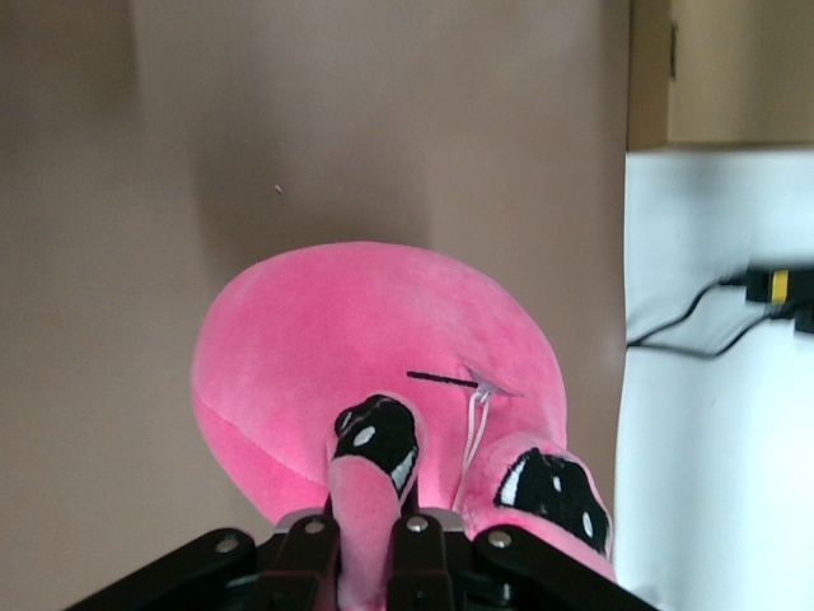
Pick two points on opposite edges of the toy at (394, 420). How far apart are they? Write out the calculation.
Real span ≈ 14.5 cm
Edge pixels: (210, 444), (563, 399)
Apparent span = √((563 - 210)² + (444 - 399)²) = 356 px
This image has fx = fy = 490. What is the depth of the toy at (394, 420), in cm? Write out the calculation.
Distance = focal length × real span / apparent span = 490 × 14.5 / 356 = 20.0 cm
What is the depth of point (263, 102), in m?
0.418
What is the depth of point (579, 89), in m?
0.483
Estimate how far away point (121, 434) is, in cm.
42.5
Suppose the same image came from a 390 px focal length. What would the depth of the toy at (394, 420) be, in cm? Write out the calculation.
Distance = focal length × real span / apparent span = 390 × 14.5 / 356 = 15.9 cm
